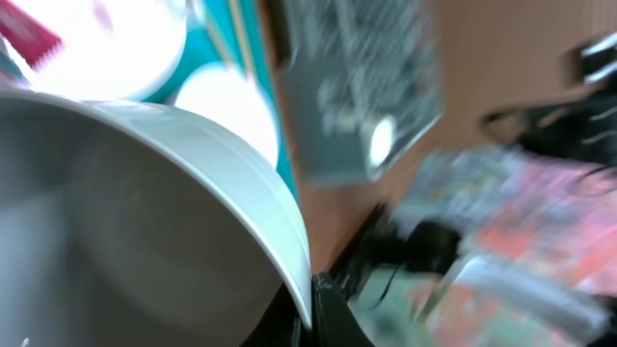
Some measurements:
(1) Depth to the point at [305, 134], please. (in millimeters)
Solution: around 421 mm
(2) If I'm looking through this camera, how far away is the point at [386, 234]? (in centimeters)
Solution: around 52.4 cm
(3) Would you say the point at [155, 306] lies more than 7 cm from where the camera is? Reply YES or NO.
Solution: YES
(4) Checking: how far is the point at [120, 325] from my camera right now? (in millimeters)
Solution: around 127 mm
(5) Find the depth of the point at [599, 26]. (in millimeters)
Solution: around 701 mm
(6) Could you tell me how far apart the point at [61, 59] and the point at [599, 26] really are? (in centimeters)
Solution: around 98.9 cm
